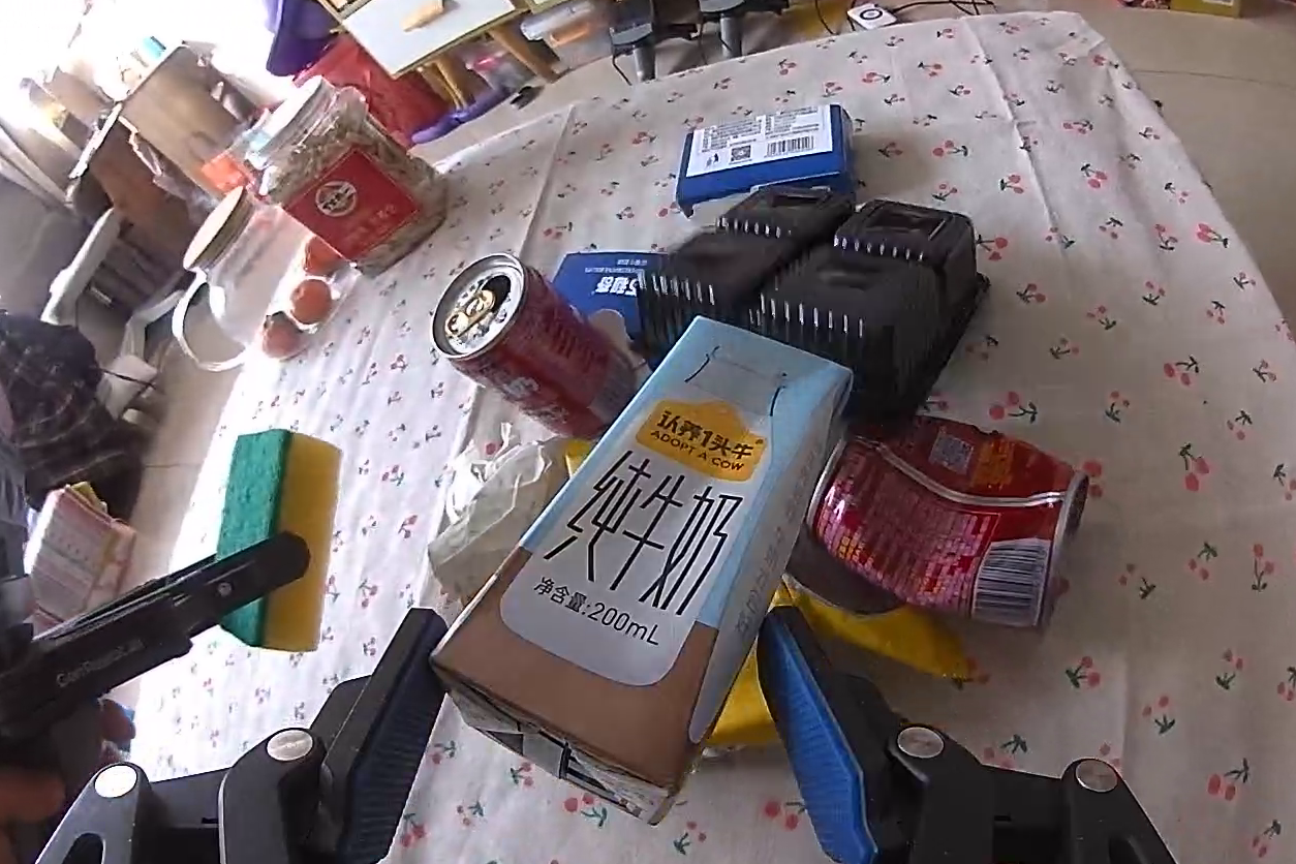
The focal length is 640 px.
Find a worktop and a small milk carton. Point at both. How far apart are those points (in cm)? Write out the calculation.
Worktop: at (1119, 248), depth ≈ 19.7 cm
Small milk carton: at (654, 548), depth ≈ 10.9 cm
Offset in the image plane ≈ 23.8 cm
Depth offset = 19.7 - 10.9 = 8.8 cm
Distance = sqrt(offset in the image plane^2 + depth offset^2) = sqrt(23.8^2 + 8.8^2) = 25.4 cm
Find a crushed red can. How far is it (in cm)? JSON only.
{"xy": [954, 527], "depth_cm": 16.8}
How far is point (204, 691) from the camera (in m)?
0.367
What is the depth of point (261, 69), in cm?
143.5
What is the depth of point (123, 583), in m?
1.282
